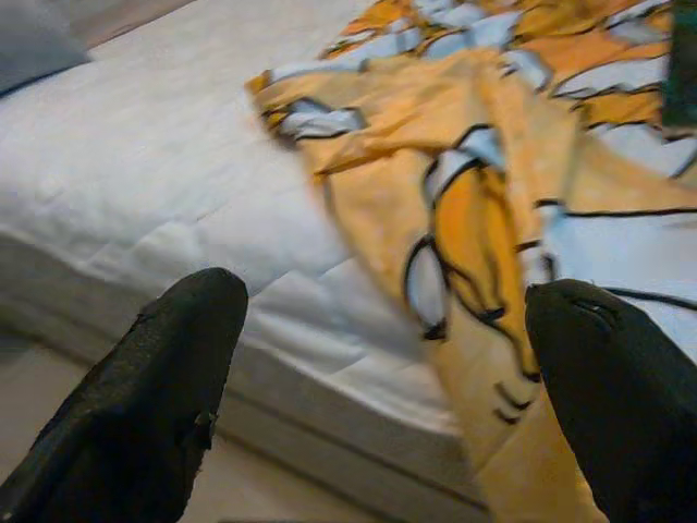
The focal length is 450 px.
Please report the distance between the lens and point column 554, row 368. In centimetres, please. 8.9 centimetres.
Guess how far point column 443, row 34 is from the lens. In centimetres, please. 59.6 centimetres.
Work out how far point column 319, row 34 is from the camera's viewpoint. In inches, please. 32.5 inches.
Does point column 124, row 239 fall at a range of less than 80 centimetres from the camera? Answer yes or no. Yes.
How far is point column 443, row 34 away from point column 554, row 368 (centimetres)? 61.0 centimetres.
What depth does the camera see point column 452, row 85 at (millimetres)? 424 millimetres.
